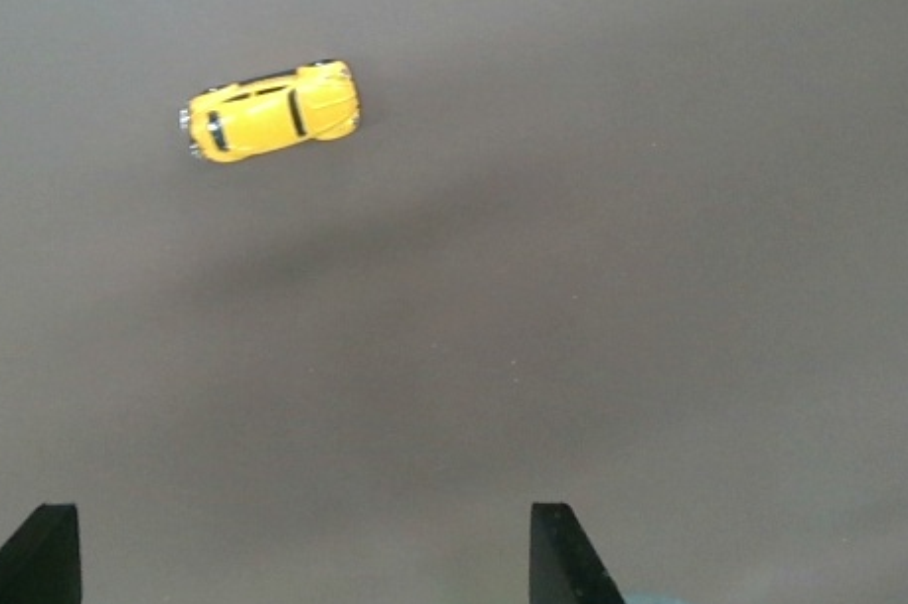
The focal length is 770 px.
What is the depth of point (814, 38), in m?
0.498
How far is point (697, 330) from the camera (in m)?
0.565
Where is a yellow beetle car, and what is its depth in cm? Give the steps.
Position in the image: (233, 121)
Opposite edges: (184, 131), (355, 94)
Size in the image = sqrt((355 - 184)^2 + (131 - 94)^2) = 175 px
Physical size ≈ 11.1 cm
Depth = focal length * physical size / size in the image = 770 * 11.1 / 175 = 48.8 cm
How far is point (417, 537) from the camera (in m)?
0.613
